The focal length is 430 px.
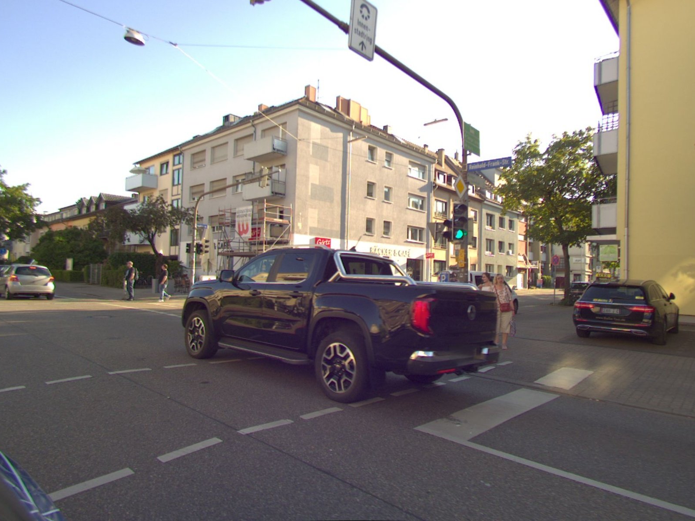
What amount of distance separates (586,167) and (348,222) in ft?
52.6

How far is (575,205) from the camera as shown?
22.6 meters

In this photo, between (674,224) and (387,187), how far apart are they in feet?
76.5

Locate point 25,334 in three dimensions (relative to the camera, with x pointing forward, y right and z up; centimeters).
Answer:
(882, -640, -143)

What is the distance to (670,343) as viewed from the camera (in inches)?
378

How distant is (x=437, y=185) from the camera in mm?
40468

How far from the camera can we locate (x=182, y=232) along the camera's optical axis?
39.0m

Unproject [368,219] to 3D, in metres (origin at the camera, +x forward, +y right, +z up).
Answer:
(34.16, 1.64, 3.13)

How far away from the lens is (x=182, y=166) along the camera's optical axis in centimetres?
3943

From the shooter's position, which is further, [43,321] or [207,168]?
[207,168]

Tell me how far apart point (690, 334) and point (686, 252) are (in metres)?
4.46

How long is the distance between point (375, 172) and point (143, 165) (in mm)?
26331

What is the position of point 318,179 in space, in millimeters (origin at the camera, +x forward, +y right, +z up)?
(30005, -1989, 5437)

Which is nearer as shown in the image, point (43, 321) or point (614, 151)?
point (43, 321)

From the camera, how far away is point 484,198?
4778 cm

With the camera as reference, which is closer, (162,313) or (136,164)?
(162,313)

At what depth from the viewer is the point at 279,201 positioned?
1163 inches

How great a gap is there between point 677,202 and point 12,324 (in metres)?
19.8

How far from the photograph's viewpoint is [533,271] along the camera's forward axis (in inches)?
2690

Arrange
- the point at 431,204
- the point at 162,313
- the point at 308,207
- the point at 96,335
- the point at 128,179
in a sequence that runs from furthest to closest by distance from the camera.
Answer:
the point at 128,179 > the point at 431,204 > the point at 308,207 > the point at 162,313 > the point at 96,335

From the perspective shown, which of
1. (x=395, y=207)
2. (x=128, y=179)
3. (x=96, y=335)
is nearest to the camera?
(x=96, y=335)

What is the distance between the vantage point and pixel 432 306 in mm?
4162

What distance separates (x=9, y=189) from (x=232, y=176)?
26158 mm
